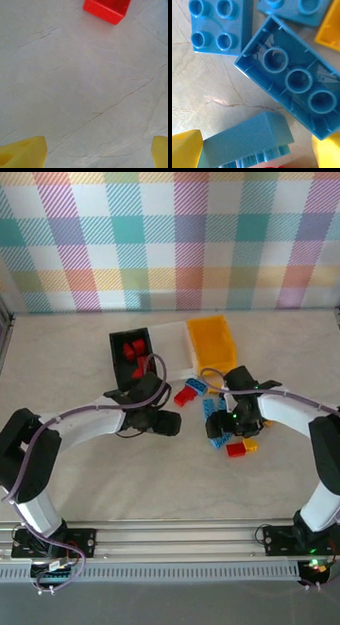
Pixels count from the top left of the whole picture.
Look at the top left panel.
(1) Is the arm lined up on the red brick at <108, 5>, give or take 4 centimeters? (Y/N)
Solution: N.
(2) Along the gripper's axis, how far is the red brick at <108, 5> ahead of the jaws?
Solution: 6 centimeters.
